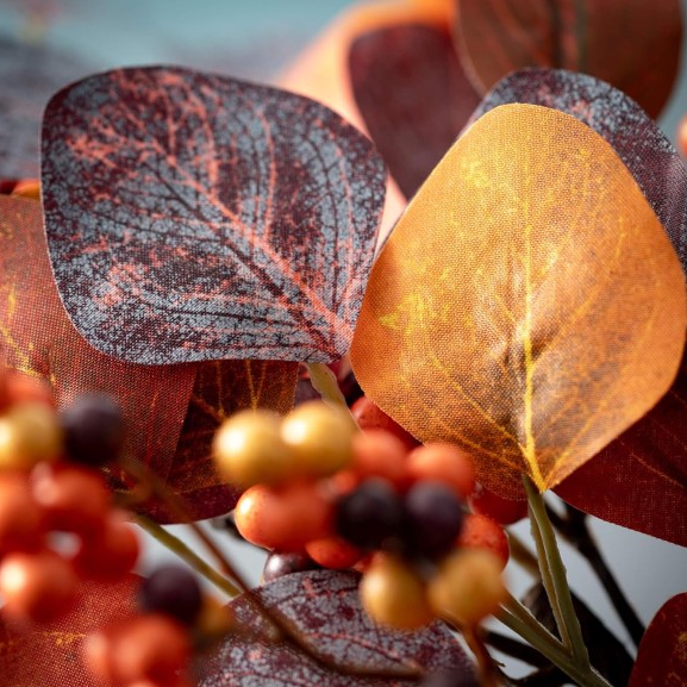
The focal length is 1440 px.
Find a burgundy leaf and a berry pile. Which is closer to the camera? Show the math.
Burgundy leaf: at (207, 218), depth ≈ 26.3 cm
Berry pile: at (367, 510), depth ≈ 18.1 cm
Depths: 18.1 < 26.3
Answer: berry pile
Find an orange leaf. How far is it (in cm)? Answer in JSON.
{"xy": [523, 301], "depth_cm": 23.6}
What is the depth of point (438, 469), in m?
0.189
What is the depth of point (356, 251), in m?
0.259
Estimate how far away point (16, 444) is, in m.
0.179
